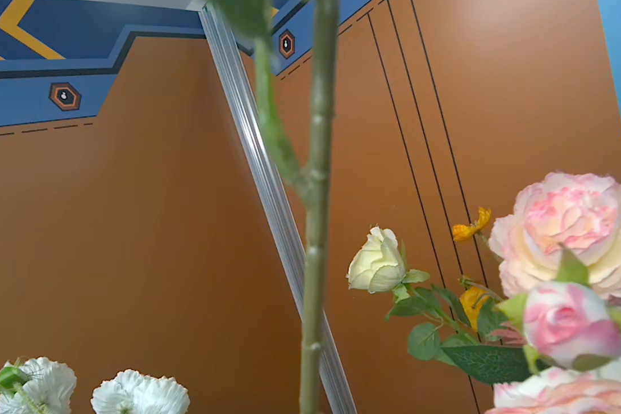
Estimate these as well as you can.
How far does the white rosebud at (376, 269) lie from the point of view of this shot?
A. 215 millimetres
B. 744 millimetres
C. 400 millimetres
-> C.
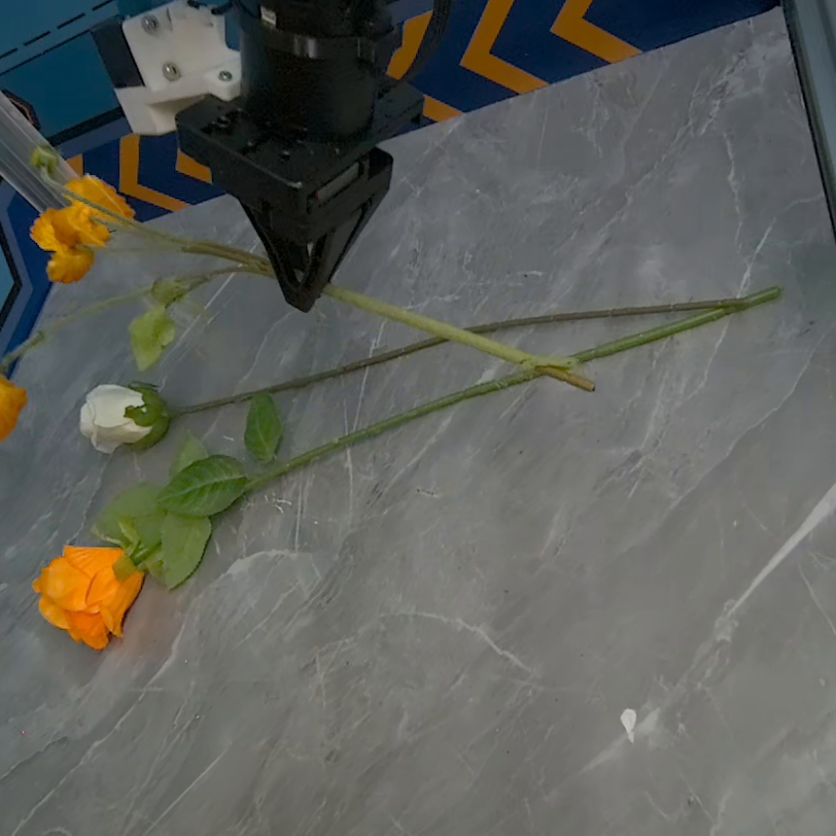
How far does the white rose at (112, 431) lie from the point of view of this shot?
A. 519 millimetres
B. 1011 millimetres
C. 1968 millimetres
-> A.
